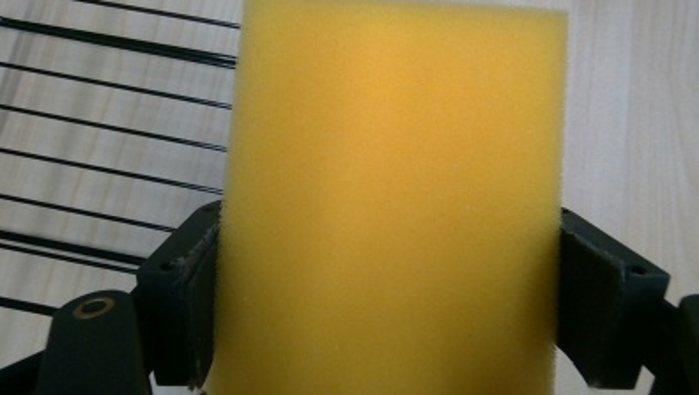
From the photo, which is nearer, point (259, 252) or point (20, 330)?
point (259, 252)

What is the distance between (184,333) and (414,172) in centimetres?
5.0

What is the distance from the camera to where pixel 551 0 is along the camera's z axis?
0.21m

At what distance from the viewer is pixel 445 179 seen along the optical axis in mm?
72

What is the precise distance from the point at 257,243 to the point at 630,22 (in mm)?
239

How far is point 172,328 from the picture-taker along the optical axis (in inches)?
2.61

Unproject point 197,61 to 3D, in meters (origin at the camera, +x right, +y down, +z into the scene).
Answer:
(-0.077, -0.069, 0.194)

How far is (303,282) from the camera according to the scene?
0.07 metres

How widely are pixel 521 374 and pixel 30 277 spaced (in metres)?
0.21

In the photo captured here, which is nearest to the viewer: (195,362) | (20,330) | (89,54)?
(195,362)

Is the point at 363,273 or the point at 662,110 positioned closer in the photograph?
the point at 363,273

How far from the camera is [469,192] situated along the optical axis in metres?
0.07

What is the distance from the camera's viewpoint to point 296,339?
7.3 centimetres

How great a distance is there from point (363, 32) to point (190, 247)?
5.1 centimetres

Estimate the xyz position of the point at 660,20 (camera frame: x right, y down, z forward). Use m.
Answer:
(0.168, -0.096, 0.208)

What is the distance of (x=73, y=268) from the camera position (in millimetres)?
176

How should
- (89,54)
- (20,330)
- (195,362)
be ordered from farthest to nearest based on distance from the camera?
(89,54)
(20,330)
(195,362)

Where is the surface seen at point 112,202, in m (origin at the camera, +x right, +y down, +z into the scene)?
(-0.114, 0.003, 0.182)

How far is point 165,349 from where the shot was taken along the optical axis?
68 mm

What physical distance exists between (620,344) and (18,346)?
226 millimetres

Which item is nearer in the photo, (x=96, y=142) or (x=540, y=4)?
(x=96, y=142)

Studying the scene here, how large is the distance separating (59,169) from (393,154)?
0.19 m

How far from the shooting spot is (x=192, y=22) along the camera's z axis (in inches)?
7.73
